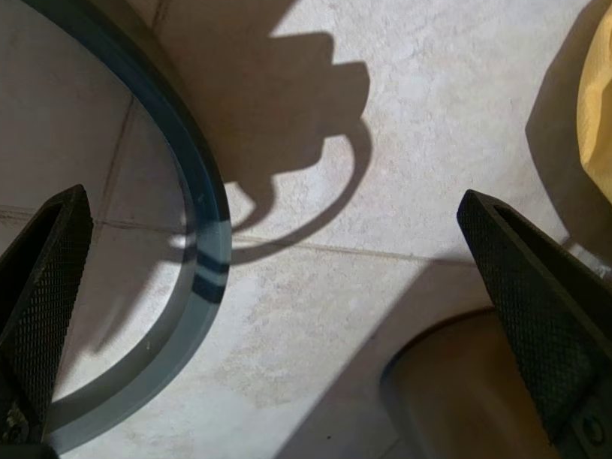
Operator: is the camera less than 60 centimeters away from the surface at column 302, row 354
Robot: yes
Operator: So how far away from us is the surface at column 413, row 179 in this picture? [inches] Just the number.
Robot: 8.7
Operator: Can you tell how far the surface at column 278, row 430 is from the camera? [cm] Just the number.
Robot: 33.1
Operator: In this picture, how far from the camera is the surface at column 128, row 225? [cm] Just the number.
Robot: 17.1
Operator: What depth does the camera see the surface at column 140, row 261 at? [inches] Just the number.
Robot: 7.2
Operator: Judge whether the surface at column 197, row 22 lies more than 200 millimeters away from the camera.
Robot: no
